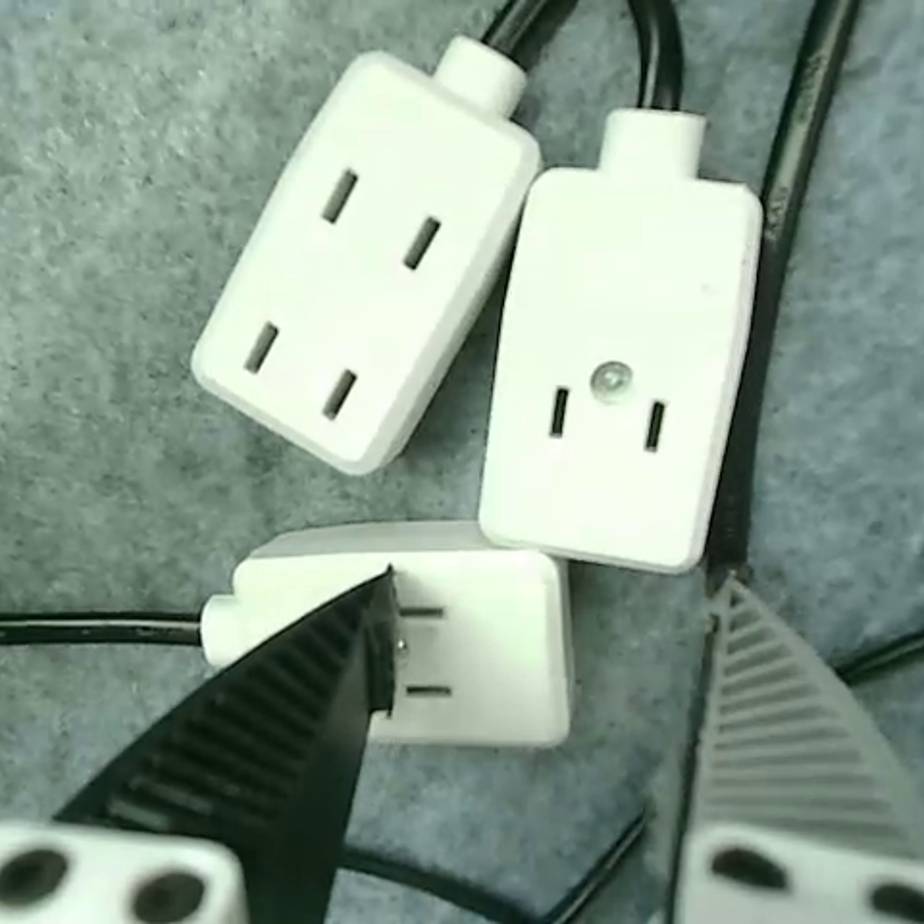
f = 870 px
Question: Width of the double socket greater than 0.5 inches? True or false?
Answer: true

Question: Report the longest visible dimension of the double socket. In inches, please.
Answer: around 2.1 inches

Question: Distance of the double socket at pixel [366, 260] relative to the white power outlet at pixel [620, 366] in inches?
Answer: around 1.3 inches

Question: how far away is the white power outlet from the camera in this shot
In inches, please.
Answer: around 4.1 inches

